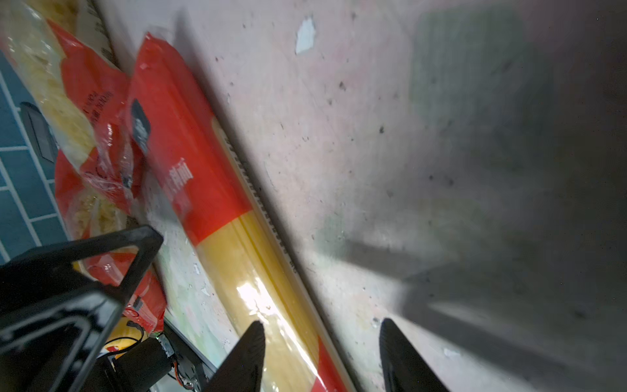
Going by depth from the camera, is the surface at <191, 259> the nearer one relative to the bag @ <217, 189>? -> No
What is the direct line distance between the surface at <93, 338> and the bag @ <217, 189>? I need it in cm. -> 9.6 cm
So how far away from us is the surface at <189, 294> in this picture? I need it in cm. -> 26.3 cm
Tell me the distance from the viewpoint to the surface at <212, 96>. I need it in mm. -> 134 mm
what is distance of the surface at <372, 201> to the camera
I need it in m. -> 0.093 m
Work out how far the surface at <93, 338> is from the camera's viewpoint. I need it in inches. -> 4.4 in
